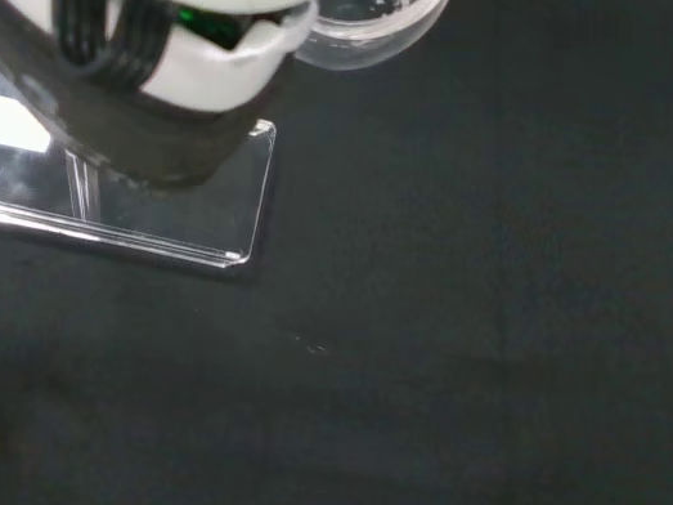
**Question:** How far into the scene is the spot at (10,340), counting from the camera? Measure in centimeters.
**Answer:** About 37.6 centimeters.

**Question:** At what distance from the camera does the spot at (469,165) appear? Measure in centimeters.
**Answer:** About 48.5 centimeters.

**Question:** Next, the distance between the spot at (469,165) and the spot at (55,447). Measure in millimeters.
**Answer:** About 283 millimeters.

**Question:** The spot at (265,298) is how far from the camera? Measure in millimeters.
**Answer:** About 412 millimeters.

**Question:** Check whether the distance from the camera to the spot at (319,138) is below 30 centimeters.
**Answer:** No.

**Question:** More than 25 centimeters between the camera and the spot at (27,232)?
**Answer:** Yes.

